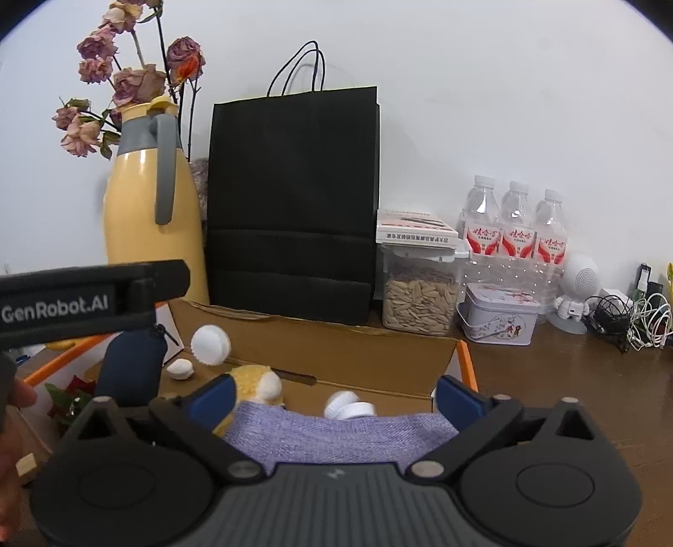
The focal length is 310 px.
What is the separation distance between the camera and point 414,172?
1.523 ft

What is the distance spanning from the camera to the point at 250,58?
16.65 inches

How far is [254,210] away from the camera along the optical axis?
0.426 metres

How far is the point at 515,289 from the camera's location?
42.6 centimetres

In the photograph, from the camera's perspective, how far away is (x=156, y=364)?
7.61 inches

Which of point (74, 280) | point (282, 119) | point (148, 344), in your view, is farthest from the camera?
point (282, 119)

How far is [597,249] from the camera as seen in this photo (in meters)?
0.431

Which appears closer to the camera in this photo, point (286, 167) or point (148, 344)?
point (148, 344)

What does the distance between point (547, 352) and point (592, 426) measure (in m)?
0.387

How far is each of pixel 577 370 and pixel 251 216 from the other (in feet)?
1.668

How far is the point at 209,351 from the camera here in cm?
29.4

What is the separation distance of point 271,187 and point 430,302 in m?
0.268

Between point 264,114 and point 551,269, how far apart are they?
499 mm

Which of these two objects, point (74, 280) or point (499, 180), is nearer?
point (74, 280)

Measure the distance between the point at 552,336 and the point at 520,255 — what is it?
0.142 metres

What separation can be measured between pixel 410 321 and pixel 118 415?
385mm

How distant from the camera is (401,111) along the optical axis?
427 millimetres

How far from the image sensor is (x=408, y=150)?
45.2cm

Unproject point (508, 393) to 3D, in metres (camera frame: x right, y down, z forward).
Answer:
(0.186, 0.098, 0.295)

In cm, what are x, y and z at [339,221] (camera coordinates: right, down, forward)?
(0.3, -10.7, 40.1)

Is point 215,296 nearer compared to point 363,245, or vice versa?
point 363,245

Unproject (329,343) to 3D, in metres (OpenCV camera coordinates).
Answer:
(-0.008, 0.038, 0.295)

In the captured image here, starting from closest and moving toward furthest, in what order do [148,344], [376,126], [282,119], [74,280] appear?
[74,280], [148,344], [376,126], [282,119]
